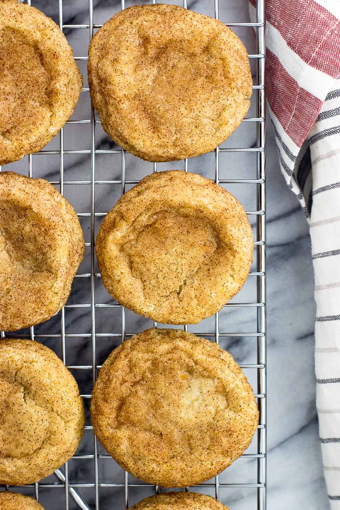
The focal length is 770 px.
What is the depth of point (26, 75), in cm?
37.0
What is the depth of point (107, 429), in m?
0.38
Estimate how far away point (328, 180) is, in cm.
38.9
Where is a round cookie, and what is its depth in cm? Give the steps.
Location: (173, 408)
Endpoints: (98, 376), (249, 440)
Span in pixels = √((249 - 98)² + (440 - 376)²) = 164 px
Physical span ≈ 8.0 cm
Depth = focal length · physical span / span in pixels = 770 · 8.0 / 164 = 37.6 cm
